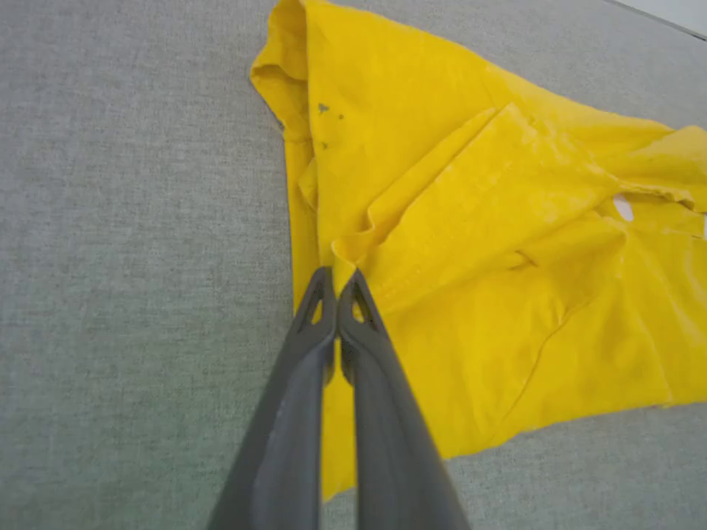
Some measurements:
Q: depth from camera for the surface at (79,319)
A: The camera is 4.3 in from the surface at (79,319).
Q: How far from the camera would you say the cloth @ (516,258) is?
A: The depth is 6.0 in.
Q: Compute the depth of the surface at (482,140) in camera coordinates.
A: 5.6 in, roughly.
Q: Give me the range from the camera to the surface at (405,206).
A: Roughly 5.1 in.
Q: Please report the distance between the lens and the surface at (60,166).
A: Its depth is about 4.7 in.
